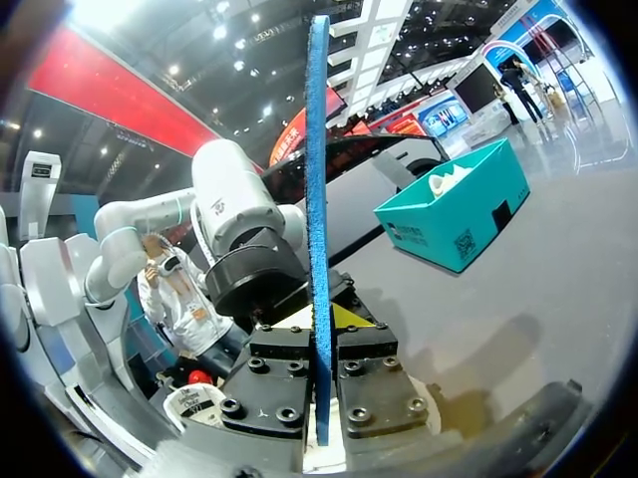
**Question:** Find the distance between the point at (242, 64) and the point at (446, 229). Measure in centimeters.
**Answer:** roughly 561.5cm

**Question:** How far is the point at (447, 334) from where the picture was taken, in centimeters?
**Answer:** Close to 22.0cm.

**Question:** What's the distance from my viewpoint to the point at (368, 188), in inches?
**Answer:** Looks like 101.8in.

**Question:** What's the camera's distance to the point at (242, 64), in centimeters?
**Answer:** It's roughly 365.7cm from the lens.

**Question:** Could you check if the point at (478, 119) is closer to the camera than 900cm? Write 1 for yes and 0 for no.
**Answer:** 1

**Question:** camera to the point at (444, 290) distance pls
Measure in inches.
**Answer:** About 12.2in from the camera.

